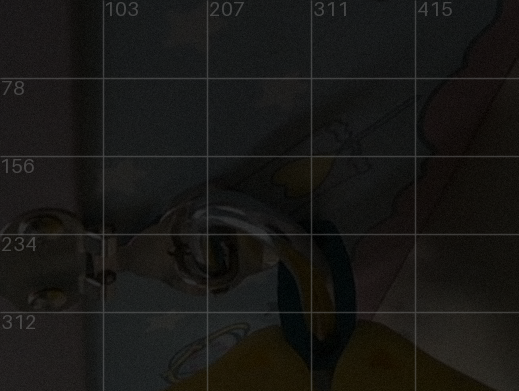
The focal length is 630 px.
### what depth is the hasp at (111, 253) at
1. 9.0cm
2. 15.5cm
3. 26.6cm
1. 9.0cm

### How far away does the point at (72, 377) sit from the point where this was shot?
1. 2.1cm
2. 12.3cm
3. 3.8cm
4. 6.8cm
2. 12.3cm

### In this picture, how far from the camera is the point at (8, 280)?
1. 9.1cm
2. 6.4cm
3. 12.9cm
1. 9.1cm

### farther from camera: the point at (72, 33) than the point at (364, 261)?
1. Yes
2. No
2. No

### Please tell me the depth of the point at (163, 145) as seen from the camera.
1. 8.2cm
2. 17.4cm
1. 8.2cm

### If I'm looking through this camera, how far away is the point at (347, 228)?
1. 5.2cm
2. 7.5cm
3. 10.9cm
3. 10.9cm

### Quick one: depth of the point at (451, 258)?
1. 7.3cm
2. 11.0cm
2. 11.0cm

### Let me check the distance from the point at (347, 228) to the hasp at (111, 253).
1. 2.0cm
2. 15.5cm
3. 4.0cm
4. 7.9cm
3. 4.0cm

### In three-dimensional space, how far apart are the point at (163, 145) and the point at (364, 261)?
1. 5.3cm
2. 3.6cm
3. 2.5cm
1. 5.3cm

